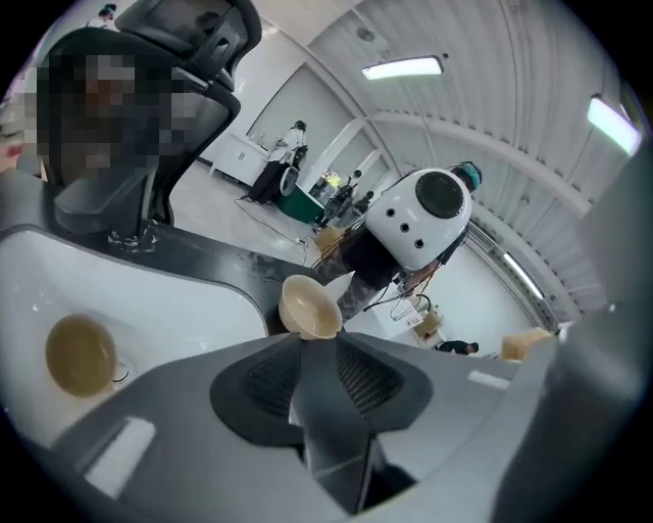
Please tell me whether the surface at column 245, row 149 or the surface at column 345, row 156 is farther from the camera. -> surface at column 345, row 156
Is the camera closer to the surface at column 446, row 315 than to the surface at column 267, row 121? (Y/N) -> N
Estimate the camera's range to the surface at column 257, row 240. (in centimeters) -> 177
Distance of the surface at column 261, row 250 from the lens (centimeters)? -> 168
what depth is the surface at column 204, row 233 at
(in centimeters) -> 126
